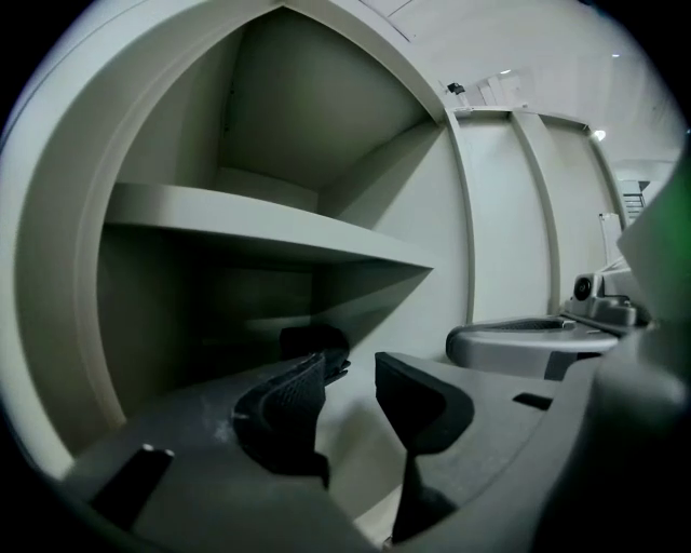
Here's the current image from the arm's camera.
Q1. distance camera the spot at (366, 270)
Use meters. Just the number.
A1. 0.301

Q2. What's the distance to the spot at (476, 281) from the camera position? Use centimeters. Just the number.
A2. 15.1

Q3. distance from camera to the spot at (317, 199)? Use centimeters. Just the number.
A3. 48.2

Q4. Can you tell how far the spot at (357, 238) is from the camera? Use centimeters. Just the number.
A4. 11.4

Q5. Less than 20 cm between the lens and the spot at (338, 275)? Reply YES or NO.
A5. NO

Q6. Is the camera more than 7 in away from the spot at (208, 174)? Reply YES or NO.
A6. YES

